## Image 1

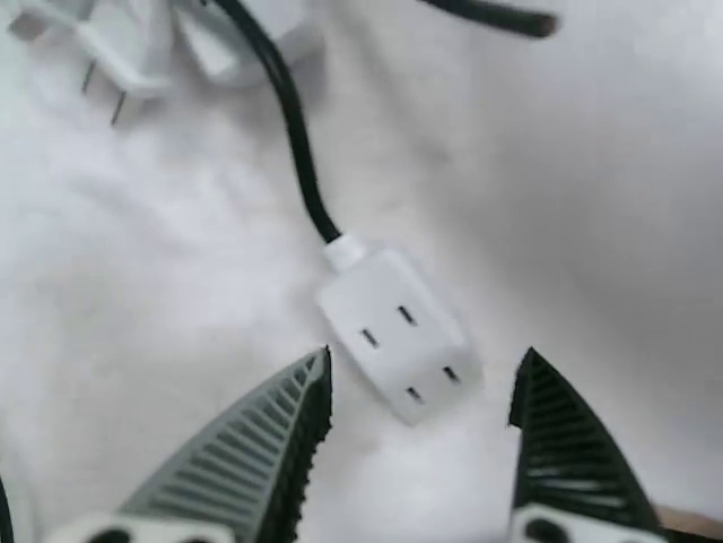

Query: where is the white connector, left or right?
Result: Left
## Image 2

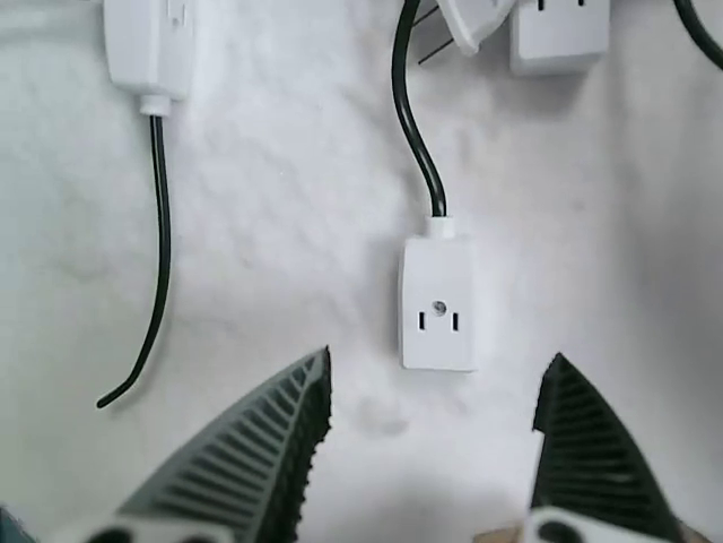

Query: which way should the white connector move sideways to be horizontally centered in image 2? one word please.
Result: Right
